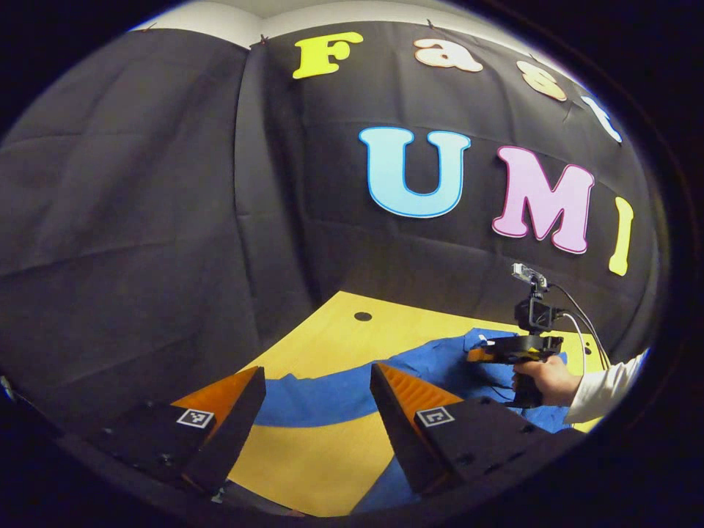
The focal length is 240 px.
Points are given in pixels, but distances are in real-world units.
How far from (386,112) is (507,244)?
0.58 metres

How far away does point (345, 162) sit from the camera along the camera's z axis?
67.7 centimetres

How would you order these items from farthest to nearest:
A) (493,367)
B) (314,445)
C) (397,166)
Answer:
1. (397,166)
2. (493,367)
3. (314,445)

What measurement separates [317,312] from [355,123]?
700mm

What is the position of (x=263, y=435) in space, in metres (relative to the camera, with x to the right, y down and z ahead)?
(-0.131, 0.326, 0.270)

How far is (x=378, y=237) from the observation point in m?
0.74

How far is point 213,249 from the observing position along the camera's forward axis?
2.273ft

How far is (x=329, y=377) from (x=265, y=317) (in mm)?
585

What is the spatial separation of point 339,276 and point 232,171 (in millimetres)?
585

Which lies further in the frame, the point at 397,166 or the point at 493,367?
the point at 397,166

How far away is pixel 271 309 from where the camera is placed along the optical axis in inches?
36.70

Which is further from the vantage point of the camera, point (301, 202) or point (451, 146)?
point (301, 202)

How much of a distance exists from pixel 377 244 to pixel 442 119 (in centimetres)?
51.2

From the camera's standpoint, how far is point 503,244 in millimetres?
614

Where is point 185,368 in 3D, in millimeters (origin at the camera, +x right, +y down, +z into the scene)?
(-603, 448, 625)

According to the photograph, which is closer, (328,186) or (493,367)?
(493,367)

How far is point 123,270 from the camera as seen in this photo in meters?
0.44

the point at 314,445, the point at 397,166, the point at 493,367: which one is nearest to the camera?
the point at 314,445

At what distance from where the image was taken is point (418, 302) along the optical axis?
78.0 centimetres

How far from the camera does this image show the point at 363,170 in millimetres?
673

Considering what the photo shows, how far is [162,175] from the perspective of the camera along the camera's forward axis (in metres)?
0.49

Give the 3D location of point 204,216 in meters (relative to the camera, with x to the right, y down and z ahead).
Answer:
(-0.475, -0.183, 0.645)

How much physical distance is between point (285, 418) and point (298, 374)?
0.440 ft
